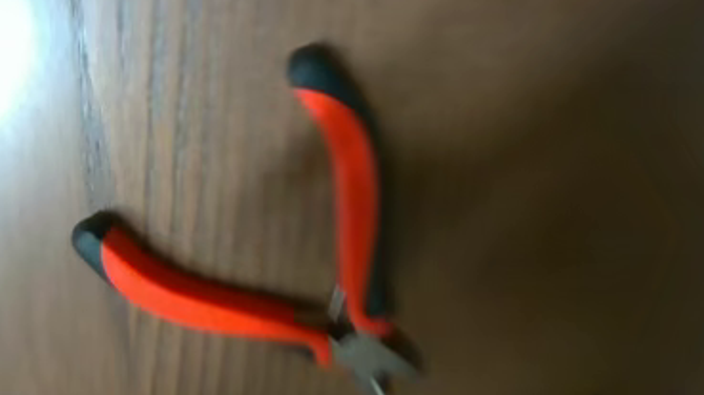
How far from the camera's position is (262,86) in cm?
16.2

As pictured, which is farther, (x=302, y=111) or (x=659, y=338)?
(x=659, y=338)

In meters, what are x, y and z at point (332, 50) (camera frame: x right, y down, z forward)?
(-0.005, -0.038, 0.162)

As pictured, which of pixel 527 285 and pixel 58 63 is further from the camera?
pixel 527 285

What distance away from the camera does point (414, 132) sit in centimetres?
17.2

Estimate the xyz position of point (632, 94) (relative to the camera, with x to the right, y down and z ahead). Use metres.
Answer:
(0.074, -0.027, 0.176)

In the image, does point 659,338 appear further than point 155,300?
Yes

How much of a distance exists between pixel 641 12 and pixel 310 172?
0.094 metres

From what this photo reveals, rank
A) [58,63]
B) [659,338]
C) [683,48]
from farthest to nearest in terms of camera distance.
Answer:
[659,338] > [683,48] > [58,63]

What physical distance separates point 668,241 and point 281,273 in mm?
113

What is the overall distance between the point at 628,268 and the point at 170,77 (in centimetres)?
14.3

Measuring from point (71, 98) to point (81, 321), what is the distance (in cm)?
6.8

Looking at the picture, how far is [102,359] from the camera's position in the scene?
0.183 meters

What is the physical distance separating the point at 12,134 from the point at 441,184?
0.118m

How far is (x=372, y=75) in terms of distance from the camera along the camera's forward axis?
0.165 m

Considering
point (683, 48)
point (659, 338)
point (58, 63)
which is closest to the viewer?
point (58, 63)

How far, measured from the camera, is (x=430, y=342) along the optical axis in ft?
0.639

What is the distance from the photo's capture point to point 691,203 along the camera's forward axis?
19.0 centimetres

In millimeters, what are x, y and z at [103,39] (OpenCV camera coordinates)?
(-63, -41, 152)

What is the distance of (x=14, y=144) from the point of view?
0.158 metres

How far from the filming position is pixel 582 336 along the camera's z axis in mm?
201

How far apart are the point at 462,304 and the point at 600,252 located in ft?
0.138

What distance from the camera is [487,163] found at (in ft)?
0.582
